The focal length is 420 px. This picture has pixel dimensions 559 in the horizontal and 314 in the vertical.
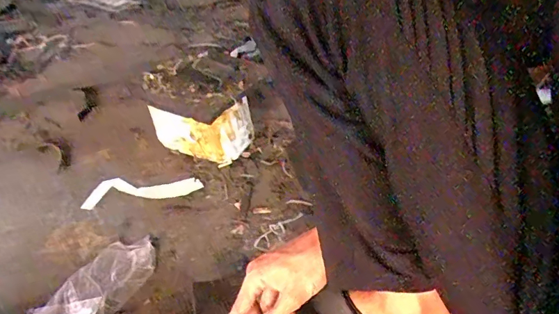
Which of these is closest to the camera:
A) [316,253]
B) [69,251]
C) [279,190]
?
[316,253]

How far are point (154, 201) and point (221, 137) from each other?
0.165 meters

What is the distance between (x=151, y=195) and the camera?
2.539 ft

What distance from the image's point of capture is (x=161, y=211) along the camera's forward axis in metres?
0.734

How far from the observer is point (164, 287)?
24.19 inches

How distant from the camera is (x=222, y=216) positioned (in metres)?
0.730

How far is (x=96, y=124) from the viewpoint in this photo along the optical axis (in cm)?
79.1

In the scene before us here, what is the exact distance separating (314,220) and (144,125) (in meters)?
0.385

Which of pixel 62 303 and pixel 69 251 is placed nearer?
pixel 62 303

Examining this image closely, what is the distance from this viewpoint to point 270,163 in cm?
83.8

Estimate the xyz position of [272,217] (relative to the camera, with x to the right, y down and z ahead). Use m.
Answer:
(-0.011, 0.106, 0.730)

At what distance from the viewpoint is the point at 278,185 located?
786 mm

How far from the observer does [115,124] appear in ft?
2.665

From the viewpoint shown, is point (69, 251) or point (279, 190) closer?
point (69, 251)

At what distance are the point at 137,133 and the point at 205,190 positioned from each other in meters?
0.192

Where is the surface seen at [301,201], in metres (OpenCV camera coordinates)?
(0.040, 0.081, 0.752)

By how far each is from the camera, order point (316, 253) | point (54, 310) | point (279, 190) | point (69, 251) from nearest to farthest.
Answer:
point (316, 253) < point (54, 310) < point (69, 251) < point (279, 190)

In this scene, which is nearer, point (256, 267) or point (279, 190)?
point (256, 267)

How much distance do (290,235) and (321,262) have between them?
256 millimetres

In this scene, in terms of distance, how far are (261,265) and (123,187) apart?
41.6 centimetres

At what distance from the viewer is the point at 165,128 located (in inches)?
31.73

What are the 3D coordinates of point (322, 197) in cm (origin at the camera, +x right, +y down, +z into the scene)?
(7.6, 7.3, 74.5)

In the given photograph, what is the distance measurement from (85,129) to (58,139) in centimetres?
4.7
